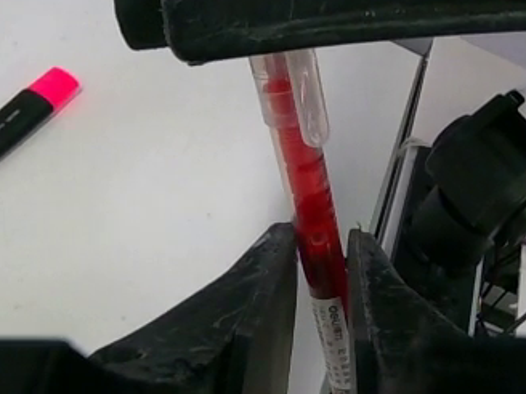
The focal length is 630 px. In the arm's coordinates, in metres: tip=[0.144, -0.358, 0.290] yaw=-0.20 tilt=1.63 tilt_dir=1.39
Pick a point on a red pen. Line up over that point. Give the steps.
Red pen: at (289, 87)
Where the gripper would land: (319, 244)
Gap right in the picture: about -0.019 m
Gap up in the picture: about 0.003 m
Picture right, in the arm's axes = (cos(yaw), sin(yaw)) = (cos(-0.20), sin(-0.20)) = (0.980, -0.199)
Picture up, in the arm's axes = (-sin(yaw), cos(yaw)) = (0.199, 0.980)
Move = gap right * picture right + gap up * picture up = -0.019 * (0.980, -0.199) + 0.003 * (0.199, 0.980) = (-0.018, 0.007) m
Goal = tip + move = (0.144, -0.358) + (-0.018, 0.007) = (0.126, -0.351) m
Length of the move = sqrt((-0.018)^2 + 0.007^2) = 0.019 m
Lined up before the move (within 0.02 m)? 0.019 < 0.02, so yes
